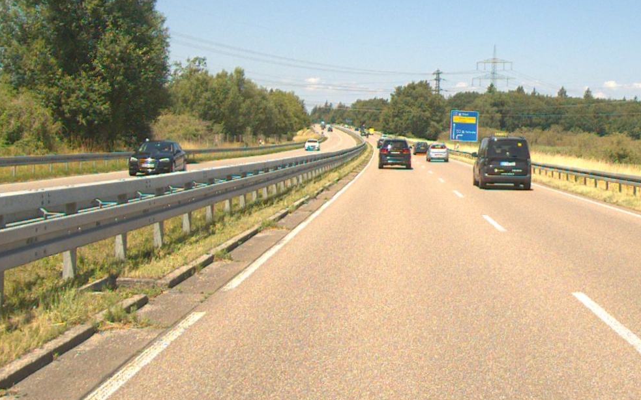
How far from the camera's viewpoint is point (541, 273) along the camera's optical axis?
40.7 feet

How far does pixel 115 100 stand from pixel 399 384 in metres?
59.1

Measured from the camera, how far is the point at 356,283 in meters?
11.4

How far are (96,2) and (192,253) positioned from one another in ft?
159

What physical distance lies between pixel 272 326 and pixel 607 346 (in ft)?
8.97

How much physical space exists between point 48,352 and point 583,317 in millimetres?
4579

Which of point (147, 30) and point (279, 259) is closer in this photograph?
point (279, 259)

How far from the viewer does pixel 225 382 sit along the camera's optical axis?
21.9ft

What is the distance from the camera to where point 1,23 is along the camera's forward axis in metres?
62.2

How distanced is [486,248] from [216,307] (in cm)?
659

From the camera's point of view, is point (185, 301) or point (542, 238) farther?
point (542, 238)

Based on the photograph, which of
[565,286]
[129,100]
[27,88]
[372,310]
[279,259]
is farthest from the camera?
[129,100]

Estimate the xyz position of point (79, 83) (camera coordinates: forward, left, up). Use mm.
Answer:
(59471, 13225, 6168)

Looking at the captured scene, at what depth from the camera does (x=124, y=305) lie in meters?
9.09

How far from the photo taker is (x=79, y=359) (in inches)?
299

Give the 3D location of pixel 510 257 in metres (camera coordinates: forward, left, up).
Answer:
(14.23, -2.59, -0.75)

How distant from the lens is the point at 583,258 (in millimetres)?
14160

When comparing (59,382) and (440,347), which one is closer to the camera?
(59,382)

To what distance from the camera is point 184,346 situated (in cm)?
787

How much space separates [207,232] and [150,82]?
150ft

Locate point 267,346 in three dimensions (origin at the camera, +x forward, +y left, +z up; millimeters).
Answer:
(7933, 386, -1032)

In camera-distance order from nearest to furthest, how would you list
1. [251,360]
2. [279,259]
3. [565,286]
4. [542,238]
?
[251,360] < [565,286] < [279,259] < [542,238]

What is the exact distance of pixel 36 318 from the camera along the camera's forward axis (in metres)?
8.52
